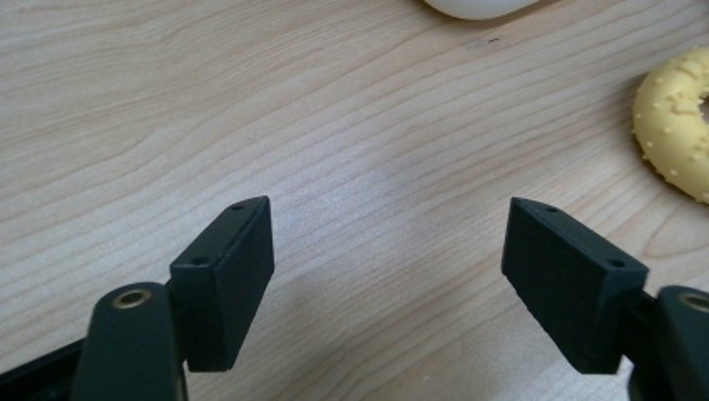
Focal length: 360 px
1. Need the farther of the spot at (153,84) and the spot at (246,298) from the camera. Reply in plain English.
the spot at (153,84)
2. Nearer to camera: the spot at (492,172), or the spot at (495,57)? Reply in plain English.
The spot at (492,172) is nearer.
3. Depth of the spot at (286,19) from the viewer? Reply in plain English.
I'd say 16.9 cm.
